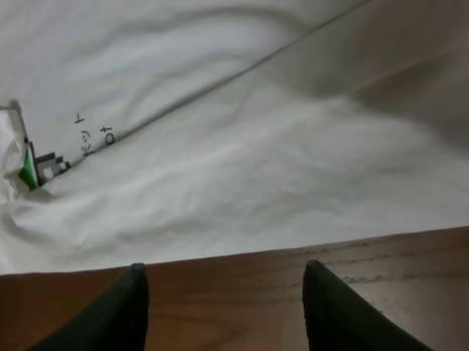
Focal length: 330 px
1. Which way is the white fabric at [323, 114] from the gripper, left or right?
Options: left | right
right
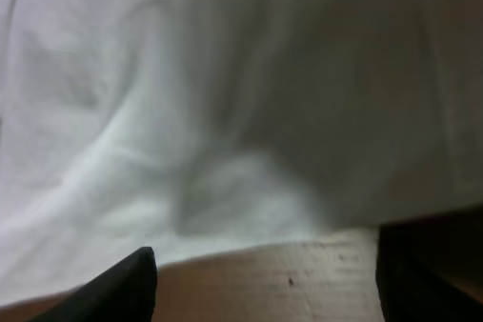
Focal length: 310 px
2. Which way is the white fabric at [230, 117] from the gripper, left or right?
Options: right | left
left
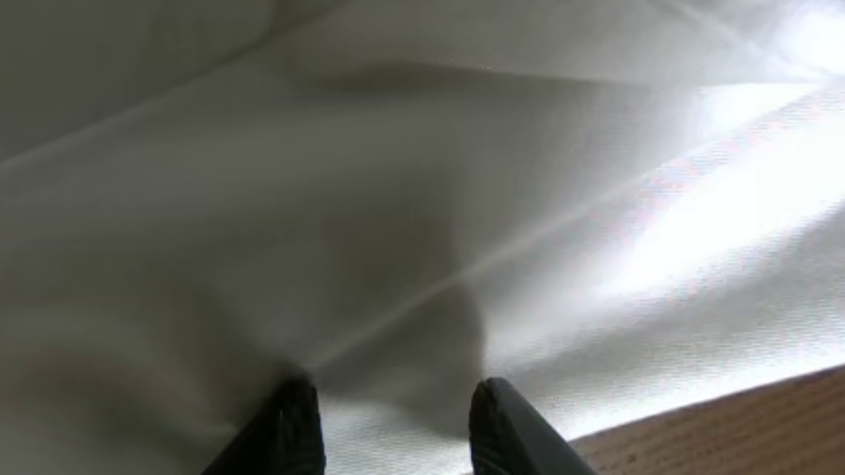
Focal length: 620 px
3. Which way is the white fabric at [248, 111] from the gripper, left or right?
Options: left | right
left
